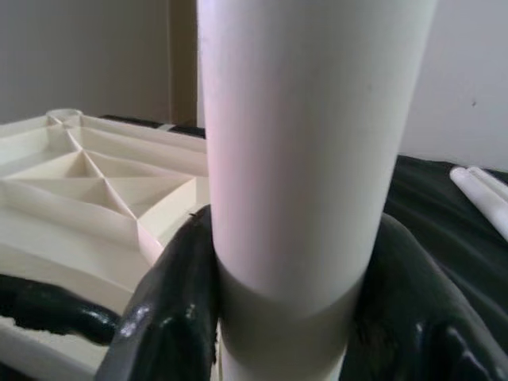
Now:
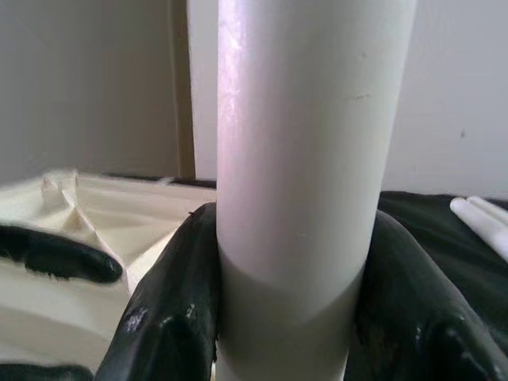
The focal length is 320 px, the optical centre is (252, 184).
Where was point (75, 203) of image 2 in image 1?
[82, 146]
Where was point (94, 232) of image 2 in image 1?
[102, 179]
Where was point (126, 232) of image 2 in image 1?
[135, 181]
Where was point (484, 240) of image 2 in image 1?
[481, 213]
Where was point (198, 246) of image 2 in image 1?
on the gripper
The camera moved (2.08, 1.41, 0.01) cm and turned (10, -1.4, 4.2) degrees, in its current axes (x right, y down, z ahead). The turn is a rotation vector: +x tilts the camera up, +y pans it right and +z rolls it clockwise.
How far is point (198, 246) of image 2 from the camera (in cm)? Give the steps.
Match in image 1: it moves with the camera, so can't triangulate
Depth: about 6.8 cm
